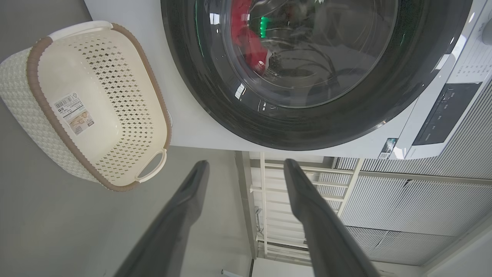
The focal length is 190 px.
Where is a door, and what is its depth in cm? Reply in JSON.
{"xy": [191, 77], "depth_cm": 39.6}
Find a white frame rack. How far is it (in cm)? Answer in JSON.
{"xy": [263, 199], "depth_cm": 215.7}
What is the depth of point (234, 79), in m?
0.427
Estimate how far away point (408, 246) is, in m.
2.241
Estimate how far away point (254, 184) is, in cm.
214.1
